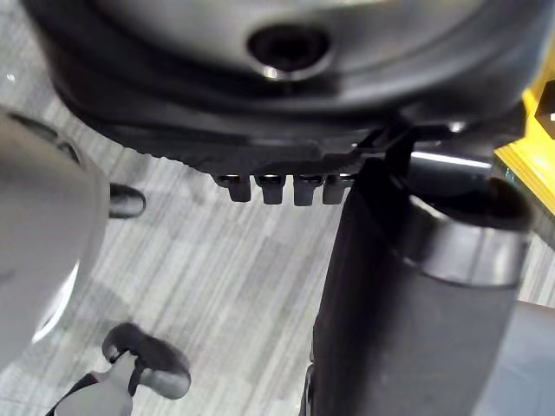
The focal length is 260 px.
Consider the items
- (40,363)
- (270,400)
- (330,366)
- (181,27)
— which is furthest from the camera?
(270,400)

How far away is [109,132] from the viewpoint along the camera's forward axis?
58 mm

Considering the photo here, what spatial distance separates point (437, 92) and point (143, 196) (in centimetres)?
60.5

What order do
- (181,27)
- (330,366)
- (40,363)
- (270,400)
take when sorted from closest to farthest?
1. (181,27)
2. (330,366)
3. (40,363)
4. (270,400)

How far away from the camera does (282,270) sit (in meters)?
0.70

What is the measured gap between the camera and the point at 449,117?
0.159 ft

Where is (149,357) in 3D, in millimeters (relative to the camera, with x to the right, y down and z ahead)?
(-281, 272, 522)

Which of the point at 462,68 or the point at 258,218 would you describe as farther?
the point at 258,218

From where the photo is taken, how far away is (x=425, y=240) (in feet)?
0.15

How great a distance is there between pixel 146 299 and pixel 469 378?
2.180 feet

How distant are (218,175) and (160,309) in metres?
0.61

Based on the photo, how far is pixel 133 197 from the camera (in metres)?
0.51

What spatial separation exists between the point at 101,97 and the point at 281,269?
0.66 metres

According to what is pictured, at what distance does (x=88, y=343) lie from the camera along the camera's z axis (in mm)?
565

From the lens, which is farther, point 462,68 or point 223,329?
point 223,329

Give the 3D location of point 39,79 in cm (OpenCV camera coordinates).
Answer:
(-47.7, -27.3, 48.5)

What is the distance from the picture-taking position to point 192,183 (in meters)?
0.59

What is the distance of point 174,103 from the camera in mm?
49

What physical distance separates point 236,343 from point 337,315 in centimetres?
69.5

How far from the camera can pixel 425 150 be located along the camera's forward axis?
5.2 centimetres

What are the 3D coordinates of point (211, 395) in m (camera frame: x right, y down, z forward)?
(-0.202, 0.447, 0.671)

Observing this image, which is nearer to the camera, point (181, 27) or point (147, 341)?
point (181, 27)

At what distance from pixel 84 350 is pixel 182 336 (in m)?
0.20
